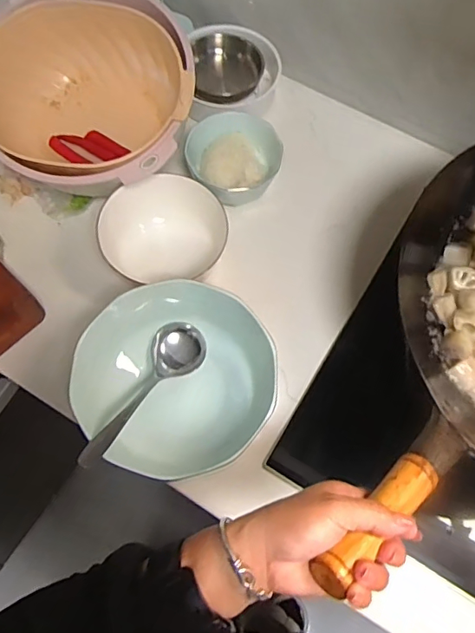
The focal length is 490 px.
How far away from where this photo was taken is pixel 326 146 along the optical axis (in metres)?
0.733

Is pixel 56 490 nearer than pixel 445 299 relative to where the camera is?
No

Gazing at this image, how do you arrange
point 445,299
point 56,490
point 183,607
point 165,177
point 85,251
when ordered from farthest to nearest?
point 56,490 → point 85,251 → point 165,177 → point 445,299 → point 183,607

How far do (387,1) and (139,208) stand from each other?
1.311ft

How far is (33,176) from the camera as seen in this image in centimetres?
61.7

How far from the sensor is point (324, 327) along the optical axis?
623 millimetres

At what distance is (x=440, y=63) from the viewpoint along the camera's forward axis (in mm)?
640

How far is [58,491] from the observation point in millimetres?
1173

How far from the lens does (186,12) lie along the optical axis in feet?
2.657

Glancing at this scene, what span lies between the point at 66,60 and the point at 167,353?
42.4cm

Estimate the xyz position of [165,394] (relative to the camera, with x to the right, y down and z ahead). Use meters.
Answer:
(-0.079, 0.087, 0.547)

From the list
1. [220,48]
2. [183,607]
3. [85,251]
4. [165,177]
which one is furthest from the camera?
[220,48]

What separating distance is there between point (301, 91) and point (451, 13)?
9.45 inches

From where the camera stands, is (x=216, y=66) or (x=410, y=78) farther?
(x=216, y=66)

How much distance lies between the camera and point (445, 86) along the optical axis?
2.186 feet

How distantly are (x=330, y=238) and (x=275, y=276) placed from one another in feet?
0.329

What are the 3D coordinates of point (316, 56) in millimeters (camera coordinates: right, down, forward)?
(115, -376, 713)

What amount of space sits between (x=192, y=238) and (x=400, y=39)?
0.372 m

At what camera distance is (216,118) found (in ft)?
2.151

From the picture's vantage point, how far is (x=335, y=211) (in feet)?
2.273

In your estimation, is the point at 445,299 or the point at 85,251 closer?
the point at 445,299

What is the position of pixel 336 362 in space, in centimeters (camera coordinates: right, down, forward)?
(11.6, 5.4, 57.8)

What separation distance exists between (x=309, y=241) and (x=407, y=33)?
286 mm
